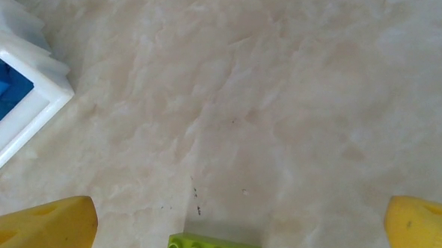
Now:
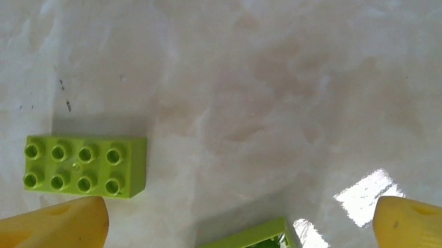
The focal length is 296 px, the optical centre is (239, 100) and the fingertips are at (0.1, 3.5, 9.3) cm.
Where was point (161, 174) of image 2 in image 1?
out of view
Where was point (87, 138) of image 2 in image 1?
[215, 243]
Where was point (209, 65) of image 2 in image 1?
[319, 188]
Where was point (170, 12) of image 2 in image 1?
[287, 139]
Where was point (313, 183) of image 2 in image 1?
out of view
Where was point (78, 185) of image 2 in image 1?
out of view
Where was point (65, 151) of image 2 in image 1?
out of view
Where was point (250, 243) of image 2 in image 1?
out of view
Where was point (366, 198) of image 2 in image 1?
out of view
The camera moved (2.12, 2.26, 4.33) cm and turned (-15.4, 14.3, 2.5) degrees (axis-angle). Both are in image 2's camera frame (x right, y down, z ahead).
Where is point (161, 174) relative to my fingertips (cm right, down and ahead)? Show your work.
In image 1: out of view, so can't triangulate
Estimated depth ≈ 17.5 cm
Right of the camera = (x - centre x) * depth / focal length = (161 - 239) * 17.5 / 296 = -4.6 cm
Down from the camera = (y - centre y) * depth / focal length = (174 - 100) * 17.5 / 296 = 4.4 cm
From the fingertips = (right, down, depth) - fingertips = (-4.6, 4.4, 17.5) - (0.1, 3.5, 9.3) = (-4.7, 0.9, 8.2) cm
Would the fingertips close on that exact spot? no
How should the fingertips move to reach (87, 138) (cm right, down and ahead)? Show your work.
In image 1: (215, 243)
Lens distortion: small
Corrected for the turn = (215, 243) rotated by (15.4, -14.3, -2.5) degrees = (147, 161)
Disparity in x = 147 - 87 = 60 px
Pixels from centre = 147 - 239 = -92 px
Depth = (focal length * move right - pixels from centre * move ahead) / disparity = (296 * 2.12 - (-92) * 4.33) / 60 = (627.52 - (-398.36)) / 60 = 1025.88 / 60 = 17.1 cm
Right of the camera ≈ -8.9 cm
Down from the camera ≈ 2.2 cm
From the fingertips = (right, down, depth) - fingertips = (-8.9, 2.2, 17.1) - (0.1, 3.5, 9.3) = (-9.0, -1.3, 7.8) cm
Would the fingertips close on that exact spot? no
